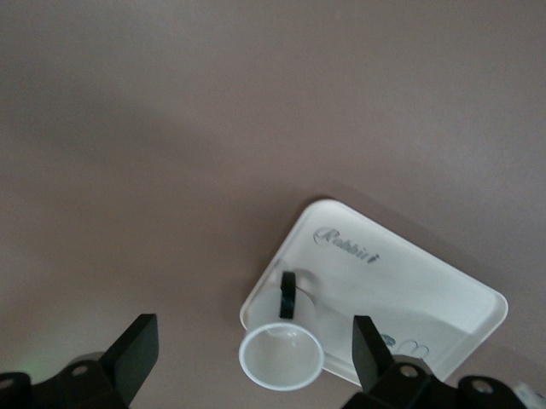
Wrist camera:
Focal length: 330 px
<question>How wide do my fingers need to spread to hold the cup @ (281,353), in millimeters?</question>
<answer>84mm</answer>
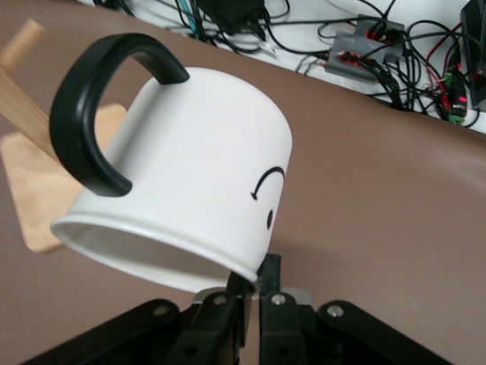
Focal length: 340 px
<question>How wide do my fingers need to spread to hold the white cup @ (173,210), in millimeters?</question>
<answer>90mm</answer>
